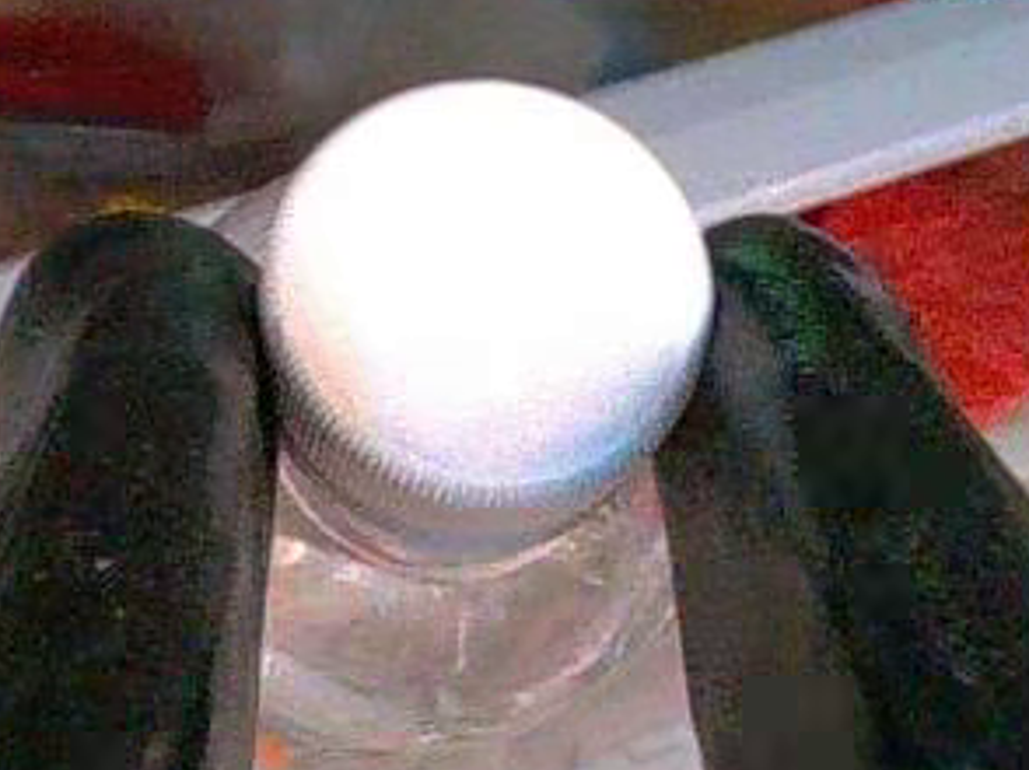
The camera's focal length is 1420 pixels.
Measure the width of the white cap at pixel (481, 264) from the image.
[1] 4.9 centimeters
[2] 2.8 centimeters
[2]
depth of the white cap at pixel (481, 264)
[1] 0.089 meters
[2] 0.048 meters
[1]
